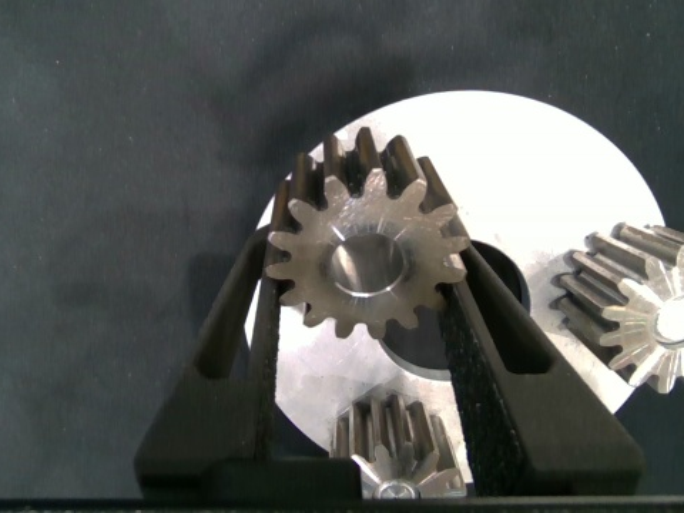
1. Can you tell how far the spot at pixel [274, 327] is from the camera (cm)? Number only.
9.2
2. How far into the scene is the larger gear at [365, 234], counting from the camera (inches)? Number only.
3.8
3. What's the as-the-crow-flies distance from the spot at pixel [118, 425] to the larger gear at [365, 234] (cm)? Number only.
14.2
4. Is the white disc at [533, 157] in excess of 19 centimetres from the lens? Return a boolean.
False
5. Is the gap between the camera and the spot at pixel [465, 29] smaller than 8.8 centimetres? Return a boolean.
False
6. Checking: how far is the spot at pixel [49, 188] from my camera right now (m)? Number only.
0.150
